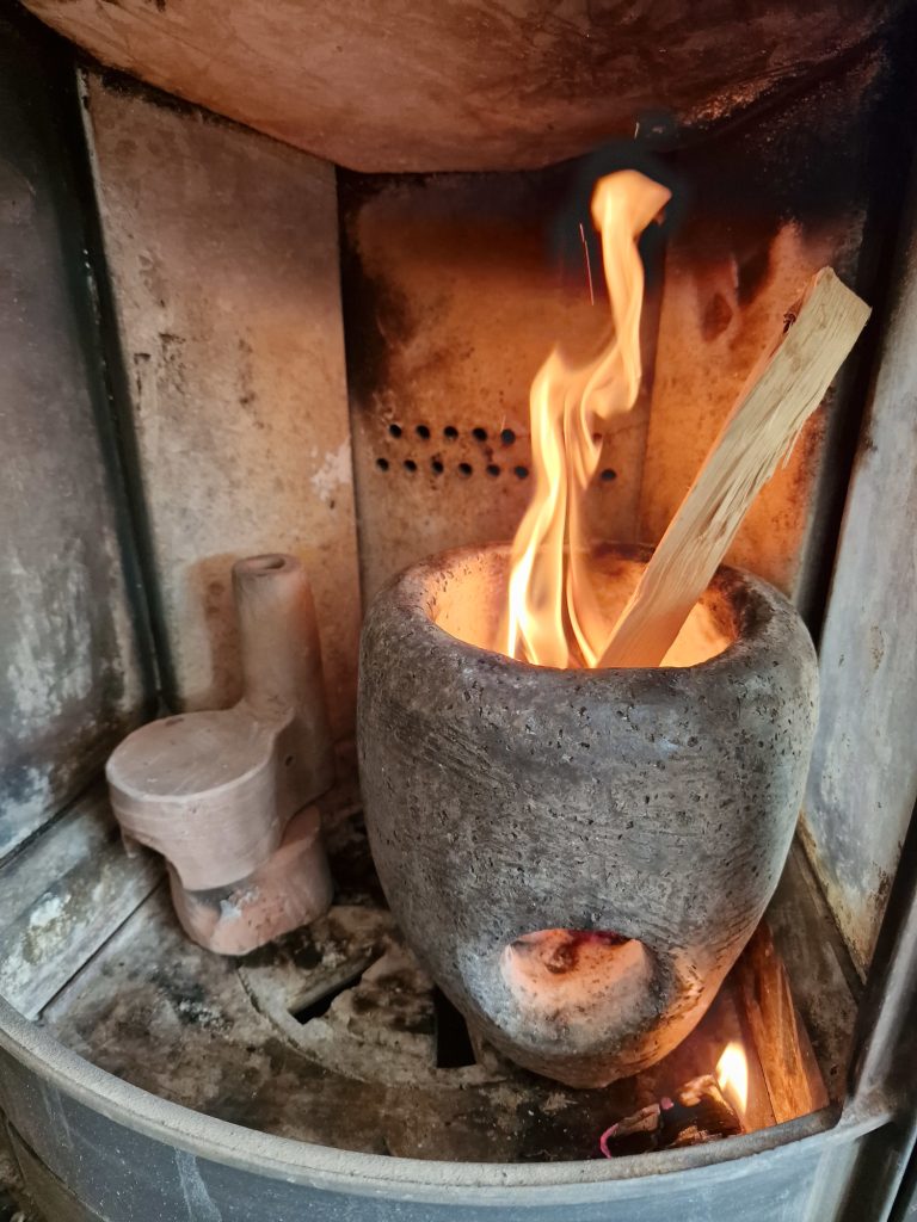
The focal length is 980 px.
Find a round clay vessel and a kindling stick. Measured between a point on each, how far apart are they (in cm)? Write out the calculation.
Round clay vessel: at (582, 808), depth ~ 35.1 cm
Kindling stick: at (737, 469), depth ~ 37.4 cm
Difference across the image ~ 14.0 cm
Depth difference = 37.4 - 35.1 = 2.3 cm
Distance = sqrt(difference across the image**2 + depth difference**2) = sqrt(14.0**2 + 2.3**2) = 14.2 cm
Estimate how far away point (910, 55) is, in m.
0.403
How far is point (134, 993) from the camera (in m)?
0.524
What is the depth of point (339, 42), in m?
0.426
